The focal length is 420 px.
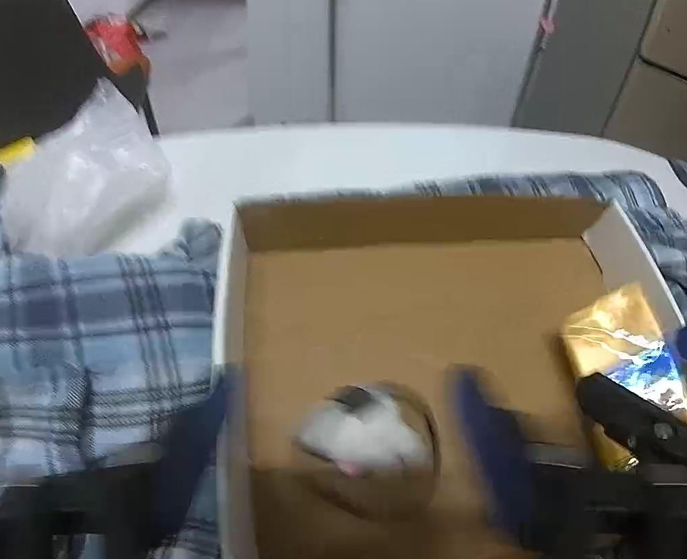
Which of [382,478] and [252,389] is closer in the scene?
[382,478]

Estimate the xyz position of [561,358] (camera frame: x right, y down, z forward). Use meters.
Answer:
(0.121, 0.045, 0.207)

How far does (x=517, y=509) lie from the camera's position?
69 millimetres

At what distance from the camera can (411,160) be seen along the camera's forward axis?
1.014ft

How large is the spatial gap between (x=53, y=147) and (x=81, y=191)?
0.043 metres

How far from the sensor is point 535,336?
0.701ft

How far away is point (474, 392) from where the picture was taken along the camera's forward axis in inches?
4.18

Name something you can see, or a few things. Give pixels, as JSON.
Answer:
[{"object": "white fluffy hair tie", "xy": [366, 433]}]

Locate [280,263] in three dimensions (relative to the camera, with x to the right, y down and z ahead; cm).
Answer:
(-3.5, -0.8, 22.7)

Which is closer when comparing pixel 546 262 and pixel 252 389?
pixel 252 389

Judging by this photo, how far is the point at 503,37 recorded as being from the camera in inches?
42.31

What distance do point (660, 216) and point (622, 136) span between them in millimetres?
747

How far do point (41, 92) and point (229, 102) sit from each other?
1.183m

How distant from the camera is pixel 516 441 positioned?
0.271 feet

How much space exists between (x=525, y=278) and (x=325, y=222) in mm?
123

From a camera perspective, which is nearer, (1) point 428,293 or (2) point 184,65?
(1) point 428,293

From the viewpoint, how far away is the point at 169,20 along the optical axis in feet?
7.671

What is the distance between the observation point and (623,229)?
0.219 metres
